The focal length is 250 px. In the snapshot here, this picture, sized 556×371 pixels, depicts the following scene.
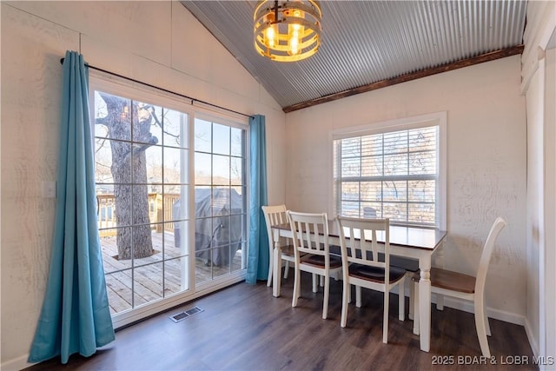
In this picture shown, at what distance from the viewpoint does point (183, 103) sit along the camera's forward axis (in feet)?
8.64

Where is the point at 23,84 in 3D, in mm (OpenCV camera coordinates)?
(-1738, -689, 1701)

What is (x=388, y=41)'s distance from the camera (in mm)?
2473

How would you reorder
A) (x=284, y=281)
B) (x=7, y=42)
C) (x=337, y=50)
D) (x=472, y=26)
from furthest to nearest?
(x=284, y=281) > (x=337, y=50) > (x=472, y=26) > (x=7, y=42)

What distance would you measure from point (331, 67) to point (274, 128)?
1.20 m

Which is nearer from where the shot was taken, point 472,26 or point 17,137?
point 17,137

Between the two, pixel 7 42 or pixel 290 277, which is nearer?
pixel 7 42

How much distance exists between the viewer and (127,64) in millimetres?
2197

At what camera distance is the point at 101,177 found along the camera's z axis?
83.2 inches

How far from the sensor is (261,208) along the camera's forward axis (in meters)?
3.26

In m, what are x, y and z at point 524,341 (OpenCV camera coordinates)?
(1.95, 1.23, 1.97)

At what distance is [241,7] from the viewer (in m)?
2.48

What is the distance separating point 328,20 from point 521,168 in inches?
87.8

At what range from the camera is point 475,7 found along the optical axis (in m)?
2.01

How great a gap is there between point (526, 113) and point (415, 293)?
1.85m

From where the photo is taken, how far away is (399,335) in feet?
6.75

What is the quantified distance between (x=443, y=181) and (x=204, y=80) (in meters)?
2.83

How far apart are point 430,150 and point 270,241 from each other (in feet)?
6.90

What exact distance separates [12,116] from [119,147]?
0.68m

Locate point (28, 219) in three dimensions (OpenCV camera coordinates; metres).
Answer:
(-1.73, 0.23, 1.72)

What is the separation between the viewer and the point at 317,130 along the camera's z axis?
11.9ft

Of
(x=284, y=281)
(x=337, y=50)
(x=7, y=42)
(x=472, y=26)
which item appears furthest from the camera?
(x=284, y=281)

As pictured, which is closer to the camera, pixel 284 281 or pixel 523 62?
pixel 523 62
